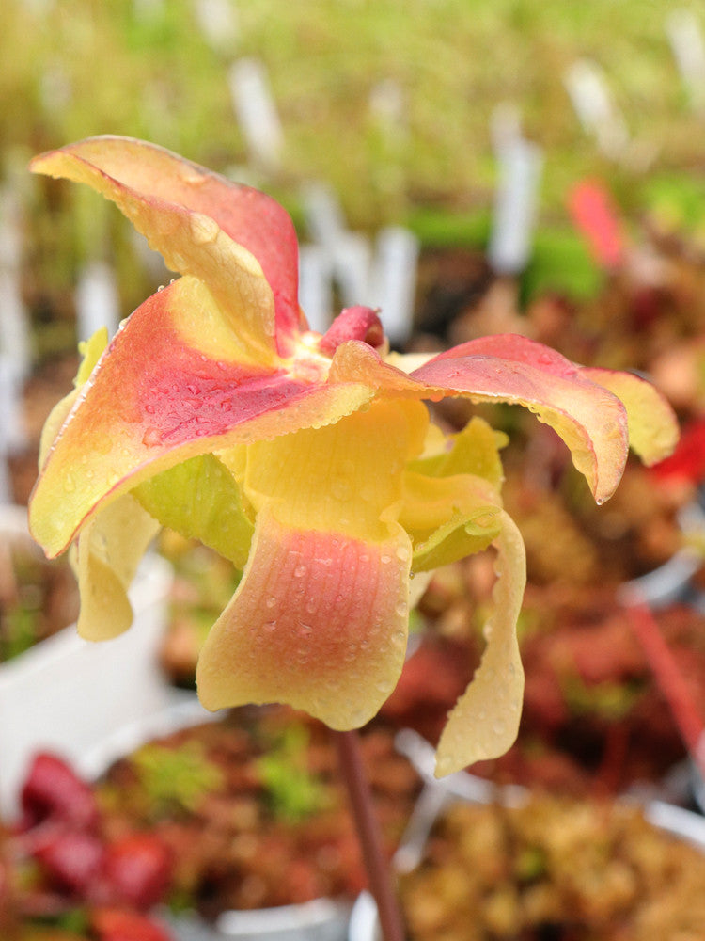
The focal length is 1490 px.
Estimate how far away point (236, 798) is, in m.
0.396
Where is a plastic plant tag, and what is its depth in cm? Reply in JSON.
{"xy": [257, 112], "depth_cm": 78.7}
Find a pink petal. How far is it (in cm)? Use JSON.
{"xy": [311, 626], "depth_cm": 13.5}
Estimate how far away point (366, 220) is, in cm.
72.6
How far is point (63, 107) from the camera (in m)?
0.714
